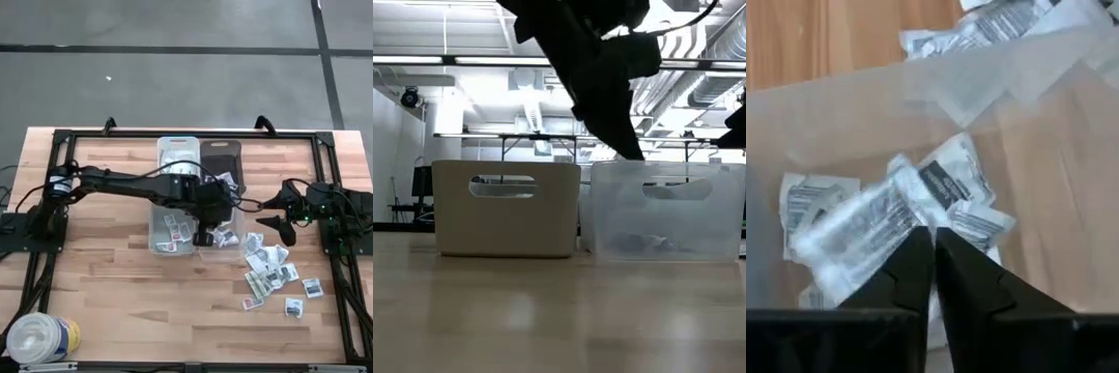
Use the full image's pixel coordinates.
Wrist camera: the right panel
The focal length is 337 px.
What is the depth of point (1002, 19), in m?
0.255
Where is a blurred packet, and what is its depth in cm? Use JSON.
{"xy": [867, 211], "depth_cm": 21.4}
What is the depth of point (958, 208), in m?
0.210
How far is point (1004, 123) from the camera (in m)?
0.240
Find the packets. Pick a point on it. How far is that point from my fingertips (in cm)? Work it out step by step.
Where the fingertips would meet: pixel (937, 248), depth ≈ 11.0 cm
Packets: pixel (961, 197), depth ≈ 21.1 cm
Ahead = object depth - fingertip depth = 21.1 - 11.0 = 10.1 cm
Right of the fingertips ≈ 2.4 cm
Down from the fingertips ≈ -1.4 cm
Straight-line distance = sqrt(ahead^2 + right^2 + down^2) = sqrt(10.1^2 + 2.4^2 + (-1.4)^2) = 10.5 cm
